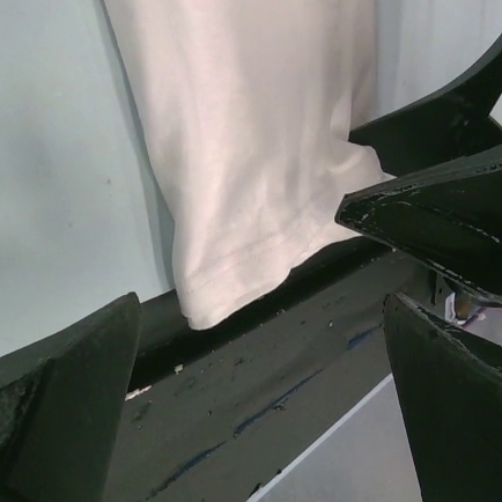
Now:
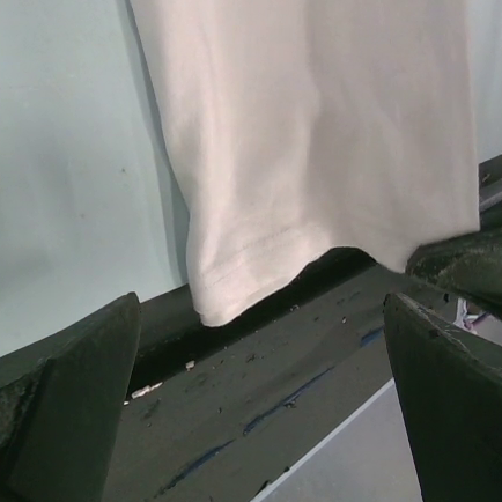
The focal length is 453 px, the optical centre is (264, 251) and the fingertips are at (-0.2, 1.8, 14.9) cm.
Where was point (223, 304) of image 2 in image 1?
[210, 307]
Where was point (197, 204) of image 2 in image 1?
[181, 213]
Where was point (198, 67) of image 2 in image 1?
[178, 84]
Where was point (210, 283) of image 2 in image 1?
[196, 287]
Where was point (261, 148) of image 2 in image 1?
[244, 159]
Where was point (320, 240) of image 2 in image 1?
[306, 244]
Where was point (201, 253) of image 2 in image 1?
[187, 259]
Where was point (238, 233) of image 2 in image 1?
[225, 239]
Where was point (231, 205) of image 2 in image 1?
[217, 213]
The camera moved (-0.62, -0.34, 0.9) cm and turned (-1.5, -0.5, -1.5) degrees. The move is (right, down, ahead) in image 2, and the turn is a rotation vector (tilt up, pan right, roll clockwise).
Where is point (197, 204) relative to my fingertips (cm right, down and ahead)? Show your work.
Match in image 1: (181, 213)
Lens distortion: small
Without the rotation = (181, 213) rotated by (1.5, 0.5, 1.5) degrees = (186, 199)
Disparity in x = 186 - 197 = -11 px
Pixels from centre = 186 - 264 = -78 px
Depth = (focal length × move right - pixels from centre × move ahead) / disparity = (453 × (-0.62) - (-78) × 0.9) / (-11) = (-280.86 - (-70.2)) / (-11) = -210.66 / (-11) = 19.2 cm
Right of the camera = (x - centre x) × depth / focal length = (197 - 264) × 19.2 / 453 = -2.8 cm
Down from the camera = (y - centre y) × depth / focal length = (204 - 251) × 19.2 / 453 = -2.0 cm
From the fingertips = (right, down, depth) - fingertips = (-2.8, -2.0, 19.2) - (-0.2, 1.8, 14.9) = (-2.6, -3.8, 4.3) cm
Between the fingers? no
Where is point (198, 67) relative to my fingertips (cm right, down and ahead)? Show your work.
Match in image 1: (178, 84)
Lens distortion: small
Without the rotation = (178, 84) rotated by (1.5, 0.5, 1.5) degrees = (186, 69)
Disparity in x = 186 - 198 = -12 px
Pixels from centre = 186 - 264 = -78 px
Depth = (focal length × move right - pixels from centre × move ahead) / disparity = (453 × (-0.62) - (-78) × 0.9) / (-12) = (-280.86 - (-70.2)) / (-12) = -210.66 / (-12) = 17.6 cm
Right of the camera = (x - centre x) × depth / focal length = (198 - 264) × 17.6 / 453 = -2.6 cm
Down from the camera = (y - centre y) × depth / focal length = (67 - 251) × 17.6 / 453 = -7.1 cm
From the fingertips = (right, down, depth) - fingertips = (-2.6, -7.1, 17.6) - (-0.2, 1.8, 14.9) = (-2.4, -8.9, 2.7) cm
Between the fingers? no
